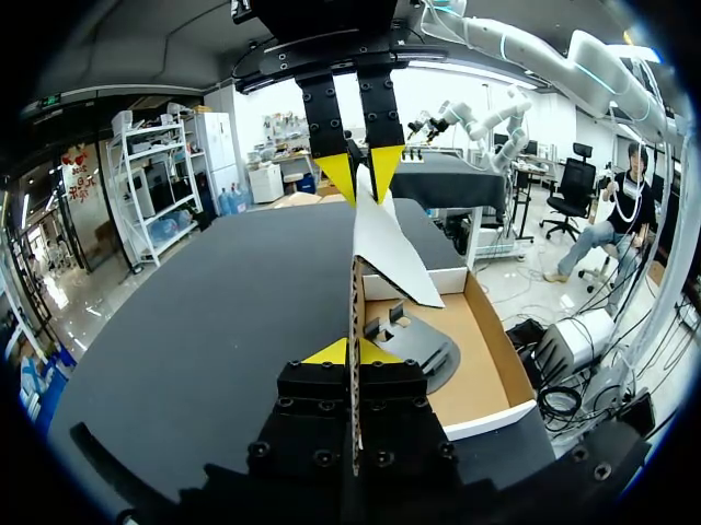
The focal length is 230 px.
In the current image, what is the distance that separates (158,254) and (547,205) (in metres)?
6.056

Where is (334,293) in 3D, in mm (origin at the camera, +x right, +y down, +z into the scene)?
(-25, 51, 319)

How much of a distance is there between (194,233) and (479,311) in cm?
372.9

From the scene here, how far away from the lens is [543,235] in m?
2.003

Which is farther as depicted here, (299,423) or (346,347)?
(346,347)

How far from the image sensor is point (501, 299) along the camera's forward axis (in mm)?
1310

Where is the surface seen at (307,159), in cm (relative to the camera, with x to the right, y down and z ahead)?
(-87.6, -189.1, 413.2)

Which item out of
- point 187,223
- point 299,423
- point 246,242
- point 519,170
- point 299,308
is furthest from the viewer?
point 187,223

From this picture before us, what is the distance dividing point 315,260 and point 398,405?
34.8 cm

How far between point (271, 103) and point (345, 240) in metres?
5.136

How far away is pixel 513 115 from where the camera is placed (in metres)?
0.921

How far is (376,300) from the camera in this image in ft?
0.970

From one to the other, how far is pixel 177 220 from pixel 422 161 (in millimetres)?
3197

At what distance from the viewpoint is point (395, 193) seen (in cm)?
115.9

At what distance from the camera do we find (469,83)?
135.09 inches

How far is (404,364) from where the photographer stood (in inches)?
3.29

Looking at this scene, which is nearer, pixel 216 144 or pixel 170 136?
pixel 170 136

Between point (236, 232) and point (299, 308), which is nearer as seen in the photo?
point (299, 308)

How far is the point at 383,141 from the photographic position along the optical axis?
132 mm

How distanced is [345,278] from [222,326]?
0.637ft

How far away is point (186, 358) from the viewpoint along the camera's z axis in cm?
21.7

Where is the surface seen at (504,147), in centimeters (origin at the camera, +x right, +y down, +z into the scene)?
(115.1, -83.5, 133.4)

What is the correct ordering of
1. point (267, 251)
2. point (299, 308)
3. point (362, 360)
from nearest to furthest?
point (362, 360)
point (299, 308)
point (267, 251)
